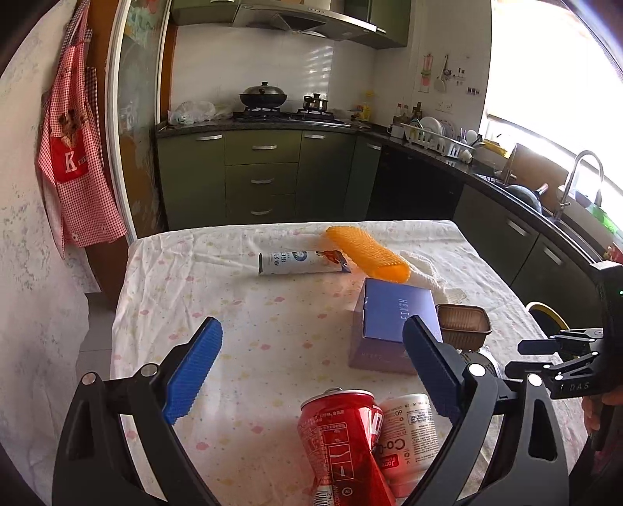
How much distance separates the camera from the crushed red can at column 339, row 440?
~103 millimeters
Quick one: how much further out is the tube at column 300, row 263 than the spot at pixel column 257, row 422?
~138 millimeters
For this image, is the spot at pixel column 183, row 123 less than 2000 millimeters away from the camera? Reply YES or NO.
YES
Is the spot at pixel column 388, row 81 located more distant from the camera compared to the spot at pixel column 259, row 145? Reply YES or NO.
YES
The spot at pixel column 261, row 417 is how far from the camera?
~160 millimeters
What distance separates the spot at pixel column 325, row 121 from the camera?
~1444 millimeters
